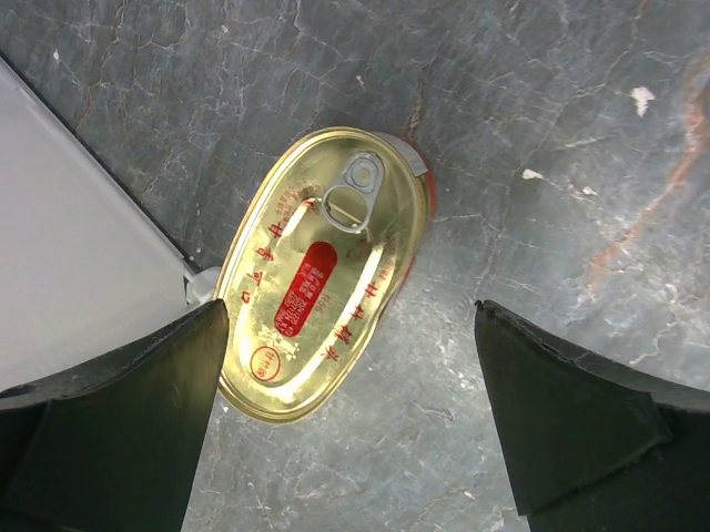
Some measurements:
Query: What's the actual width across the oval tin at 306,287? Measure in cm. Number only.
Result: 7.1
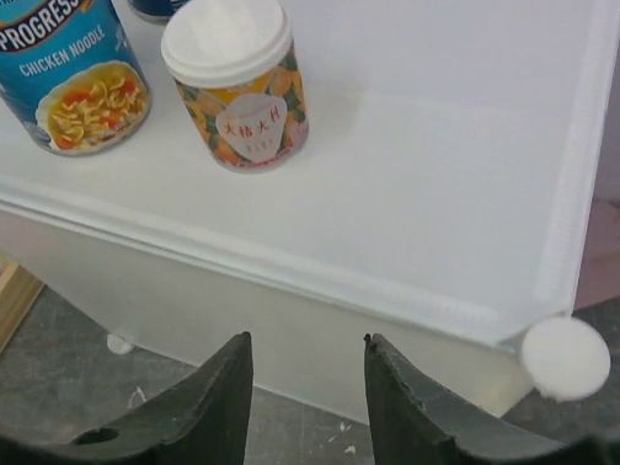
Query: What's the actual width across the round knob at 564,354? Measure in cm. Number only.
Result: 3.5
